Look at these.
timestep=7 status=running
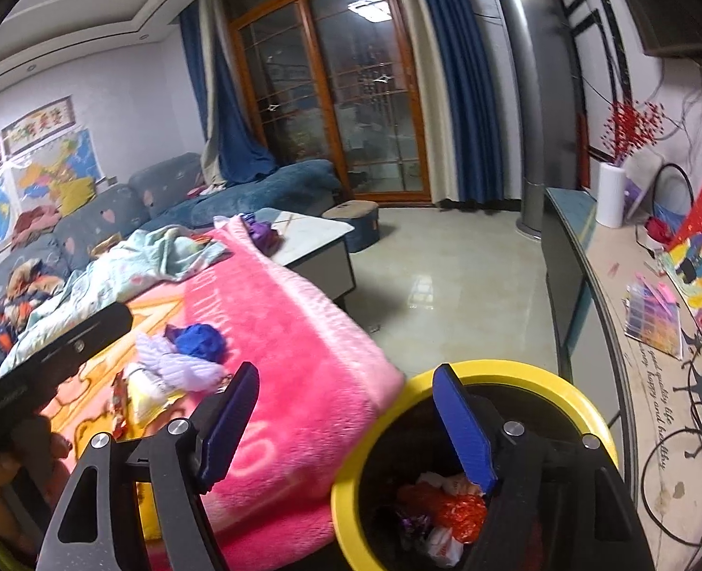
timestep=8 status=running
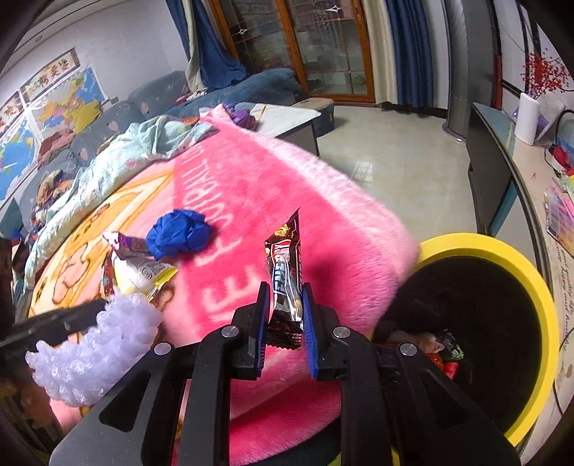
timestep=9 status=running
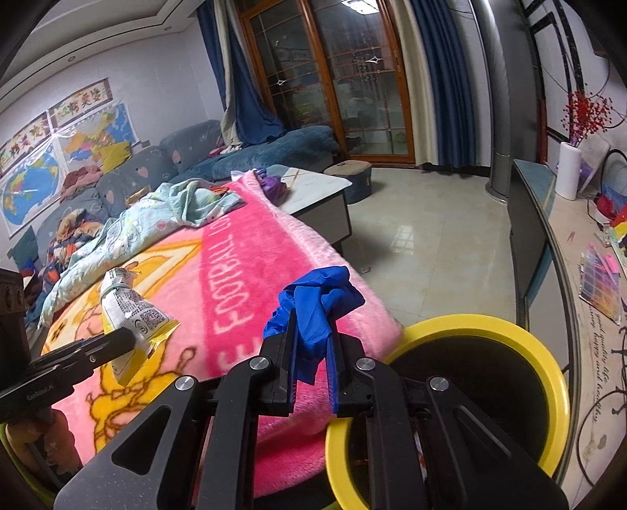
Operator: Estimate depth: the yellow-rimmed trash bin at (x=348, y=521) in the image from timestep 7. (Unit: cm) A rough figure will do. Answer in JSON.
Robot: {"result_cm": 19}
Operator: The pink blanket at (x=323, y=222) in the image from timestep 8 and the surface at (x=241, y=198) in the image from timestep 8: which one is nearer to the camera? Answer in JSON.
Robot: {"result": "pink blanket at (x=323, y=222) in the image from timestep 8"}
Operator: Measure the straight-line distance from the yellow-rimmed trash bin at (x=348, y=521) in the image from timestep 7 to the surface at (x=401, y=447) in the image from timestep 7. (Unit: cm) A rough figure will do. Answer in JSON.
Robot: {"result_cm": 14}
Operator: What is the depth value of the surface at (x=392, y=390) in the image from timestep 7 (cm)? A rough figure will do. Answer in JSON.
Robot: {"result_cm": 26}
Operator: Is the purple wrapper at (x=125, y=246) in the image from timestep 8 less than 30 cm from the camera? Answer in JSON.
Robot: {"result": true}
